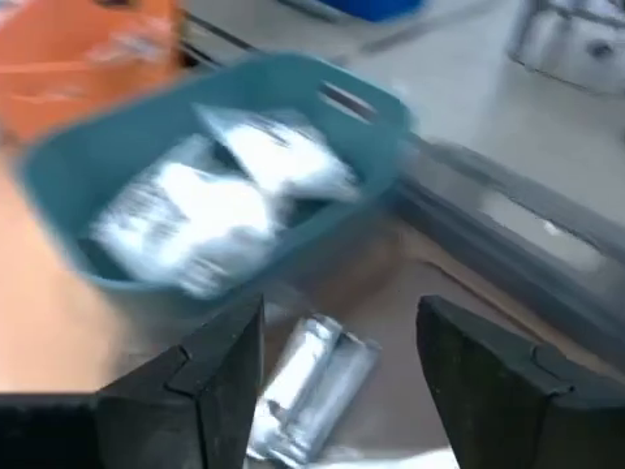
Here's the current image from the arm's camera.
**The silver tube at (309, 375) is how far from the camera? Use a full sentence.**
The distance from the camera to the silver tube at (309, 375) is 21.0cm.

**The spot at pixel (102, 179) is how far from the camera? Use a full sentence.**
The distance from the camera to the spot at pixel (102, 179) is 26.3cm.

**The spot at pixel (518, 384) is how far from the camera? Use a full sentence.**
The distance from the camera to the spot at pixel (518, 384) is 6.5cm.

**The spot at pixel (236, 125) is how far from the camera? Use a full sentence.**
The distance from the camera to the spot at pixel (236, 125) is 28.1cm.

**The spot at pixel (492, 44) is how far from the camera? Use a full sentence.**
The distance from the camera to the spot at pixel (492, 44) is 248.9cm.

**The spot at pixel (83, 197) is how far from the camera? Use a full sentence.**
The distance from the camera to the spot at pixel (83, 197) is 25.6cm.

